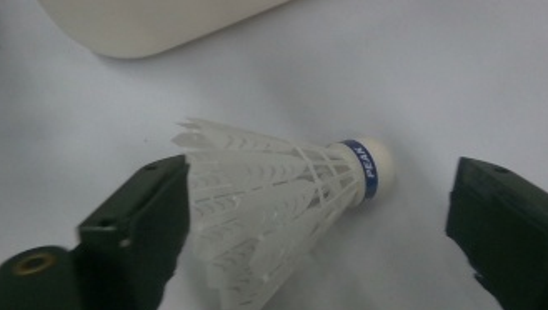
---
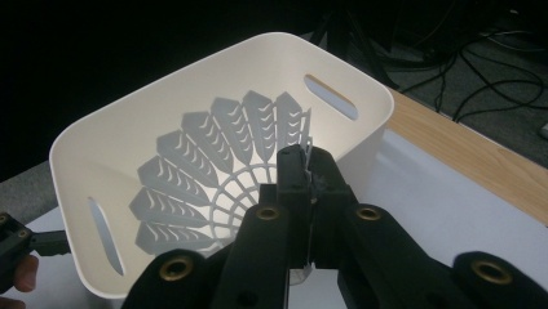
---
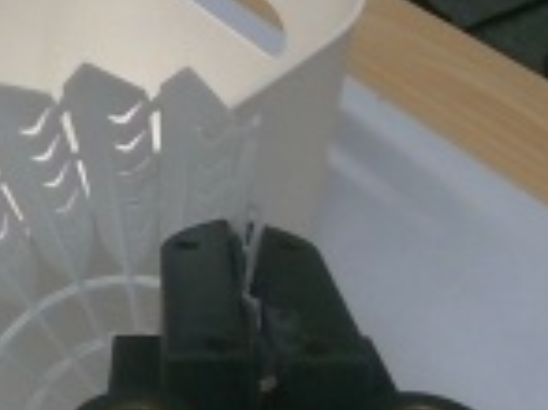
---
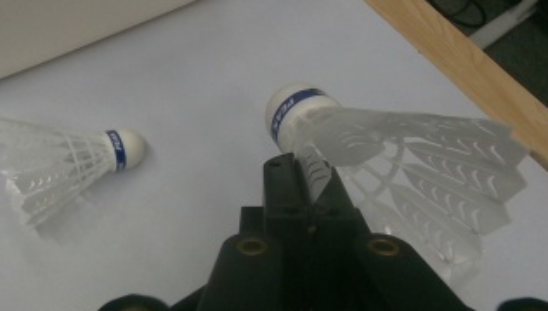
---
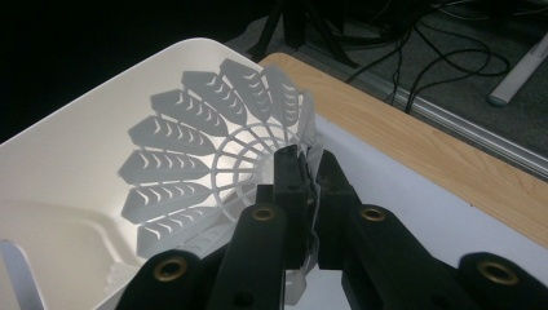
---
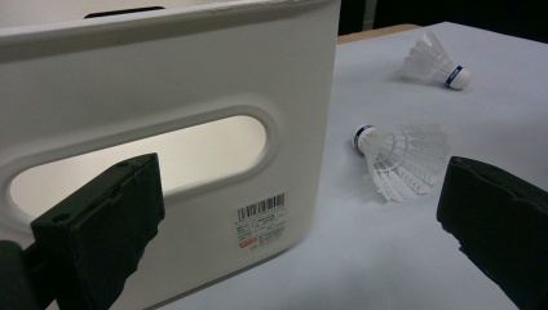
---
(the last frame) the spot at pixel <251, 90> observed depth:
4.1 inches.
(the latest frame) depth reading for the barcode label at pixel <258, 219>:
5.9 inches.
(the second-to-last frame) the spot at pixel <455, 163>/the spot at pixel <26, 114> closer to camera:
The spot at pixel <455, 163>.
